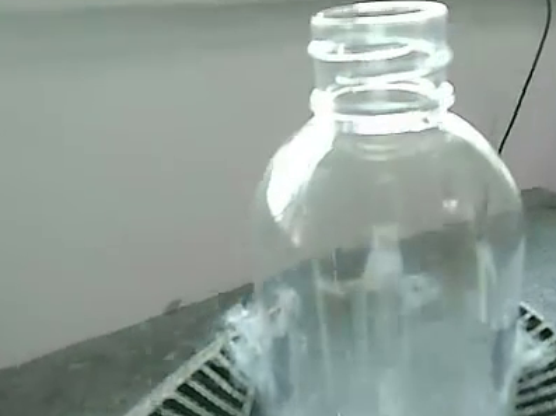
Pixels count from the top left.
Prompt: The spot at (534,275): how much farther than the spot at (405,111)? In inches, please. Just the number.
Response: 17.9

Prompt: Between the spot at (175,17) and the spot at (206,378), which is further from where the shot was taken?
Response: spot at (175,17)

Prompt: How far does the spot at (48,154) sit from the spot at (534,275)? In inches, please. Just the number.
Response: 16.2

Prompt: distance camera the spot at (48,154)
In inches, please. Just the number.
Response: 17.8

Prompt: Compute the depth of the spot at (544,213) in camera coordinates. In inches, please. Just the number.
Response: 27.9

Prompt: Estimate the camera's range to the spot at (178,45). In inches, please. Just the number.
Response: 18.9

